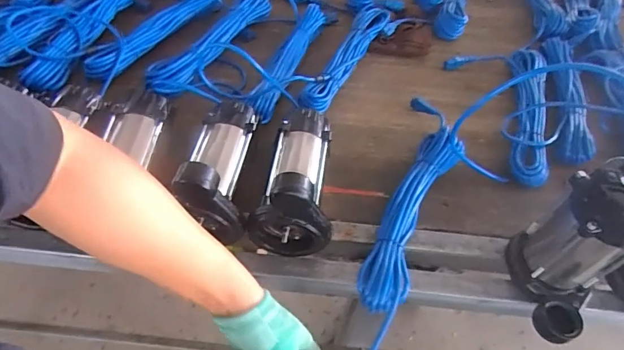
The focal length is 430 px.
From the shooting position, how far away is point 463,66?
92.1 cm

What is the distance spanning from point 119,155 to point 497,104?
2.423 feet

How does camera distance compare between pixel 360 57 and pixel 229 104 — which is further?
pixel 360 57

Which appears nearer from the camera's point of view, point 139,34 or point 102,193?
point 102,193

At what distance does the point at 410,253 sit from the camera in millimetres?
688

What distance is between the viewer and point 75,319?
4.381ft

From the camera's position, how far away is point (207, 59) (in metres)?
0.869

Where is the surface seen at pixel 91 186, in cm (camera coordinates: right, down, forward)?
(-19.1, 1.0, 37.2)

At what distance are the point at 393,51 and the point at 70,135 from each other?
734mm

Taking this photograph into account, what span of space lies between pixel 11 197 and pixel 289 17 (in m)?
0.823

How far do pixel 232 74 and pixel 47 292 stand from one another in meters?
0.985

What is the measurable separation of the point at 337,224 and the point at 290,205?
0.150 metres

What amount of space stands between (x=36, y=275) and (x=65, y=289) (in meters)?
0.097

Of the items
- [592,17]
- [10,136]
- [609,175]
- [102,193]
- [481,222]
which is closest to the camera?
[10,136]

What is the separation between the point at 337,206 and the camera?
714mm

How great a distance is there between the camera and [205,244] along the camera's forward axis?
0.437m

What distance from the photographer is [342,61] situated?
0.870 m

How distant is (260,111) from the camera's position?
78.0cm

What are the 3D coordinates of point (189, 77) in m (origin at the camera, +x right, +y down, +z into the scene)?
(-0.235, -0.188, 0.822)

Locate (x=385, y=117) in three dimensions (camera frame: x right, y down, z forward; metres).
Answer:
(0.144, -0.112, 0.836)

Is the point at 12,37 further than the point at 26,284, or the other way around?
the point at 26,284

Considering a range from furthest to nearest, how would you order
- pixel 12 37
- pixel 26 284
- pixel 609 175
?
pixel 26 284, pixel 12 37, pixel 609 175

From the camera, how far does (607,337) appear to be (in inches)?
51.84
